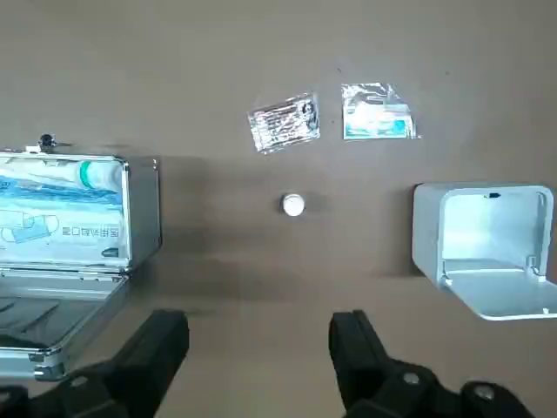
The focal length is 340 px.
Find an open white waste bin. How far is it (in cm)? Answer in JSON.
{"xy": [486, 252], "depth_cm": 55.9}
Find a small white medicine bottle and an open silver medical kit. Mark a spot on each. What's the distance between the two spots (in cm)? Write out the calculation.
Small white medicine bottle: pixel (294, 204), depth ≈ 51.0 cm
Open silver medical kit: pixel (138, 210), depth ≈ 48.9 cm
Gap in the image plane ≈ 22.8 cm
Depth gap = 51.0 − 48.9 = 2.1 cm
Straight-line distance = √(gap in the image plane² + depth gap²) = √(22.8² + 2.1²) = 22.9 cm
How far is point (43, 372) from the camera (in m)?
0.356
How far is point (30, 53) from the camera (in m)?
0.529
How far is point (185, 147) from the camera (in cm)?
55.0
